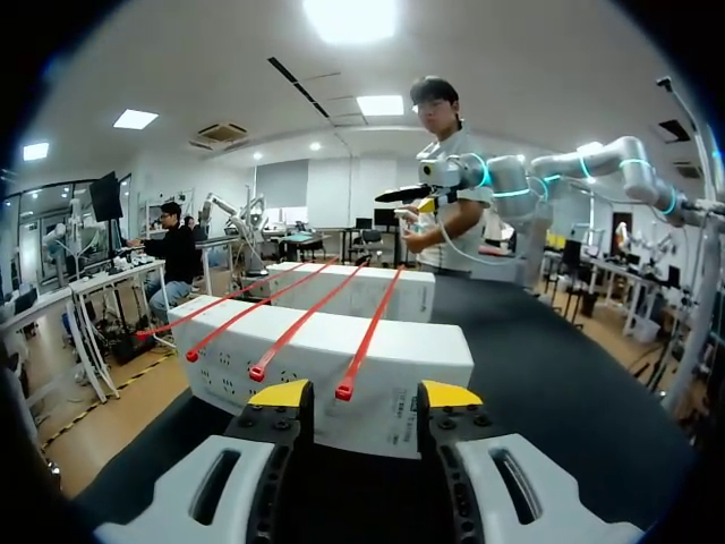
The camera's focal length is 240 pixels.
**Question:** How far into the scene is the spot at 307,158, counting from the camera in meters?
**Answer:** 4.93 metres

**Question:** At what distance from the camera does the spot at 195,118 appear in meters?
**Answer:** 2.15 metres

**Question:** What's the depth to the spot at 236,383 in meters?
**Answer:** 0.18 metres

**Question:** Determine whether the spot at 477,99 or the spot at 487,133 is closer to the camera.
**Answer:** The spot at 477,99

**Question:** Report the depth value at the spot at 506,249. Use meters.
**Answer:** 1.73 metres

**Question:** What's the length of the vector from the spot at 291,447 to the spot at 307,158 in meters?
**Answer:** 5.83 metres

